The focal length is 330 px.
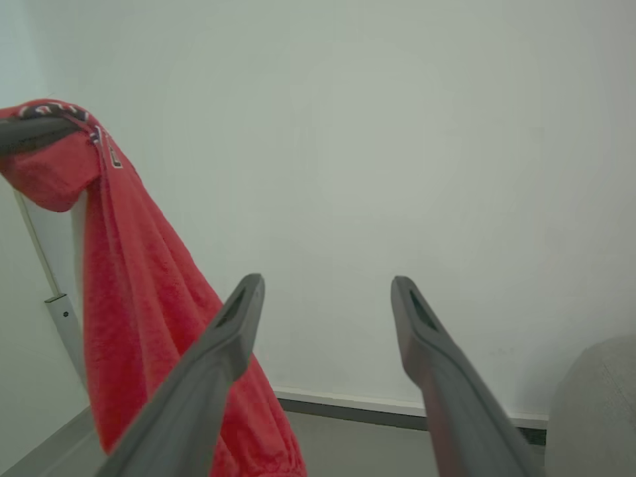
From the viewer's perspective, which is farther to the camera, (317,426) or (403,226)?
(317,426)

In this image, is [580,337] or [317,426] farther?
[317,426]

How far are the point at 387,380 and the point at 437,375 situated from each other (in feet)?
2.238

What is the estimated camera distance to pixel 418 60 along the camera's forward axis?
49.7cm

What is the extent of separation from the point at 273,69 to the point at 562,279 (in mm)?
597

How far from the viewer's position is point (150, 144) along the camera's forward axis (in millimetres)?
717

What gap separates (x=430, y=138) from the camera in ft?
1.705

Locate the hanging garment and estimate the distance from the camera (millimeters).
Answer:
[134,277], 168 millimeters

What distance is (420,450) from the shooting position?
2.060 ft

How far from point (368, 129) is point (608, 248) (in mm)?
418

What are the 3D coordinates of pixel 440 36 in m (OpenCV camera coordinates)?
(0.177, -0.292, 0.477)

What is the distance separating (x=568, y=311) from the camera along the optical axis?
51.2cm

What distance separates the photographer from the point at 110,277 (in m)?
0.176

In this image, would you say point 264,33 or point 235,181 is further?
point 235,181

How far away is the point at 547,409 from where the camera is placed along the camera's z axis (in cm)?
57.2

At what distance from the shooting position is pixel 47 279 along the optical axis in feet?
2.491

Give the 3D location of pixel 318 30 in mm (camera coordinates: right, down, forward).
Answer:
(0, -328, 534)

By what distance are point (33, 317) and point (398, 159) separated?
0.852 m
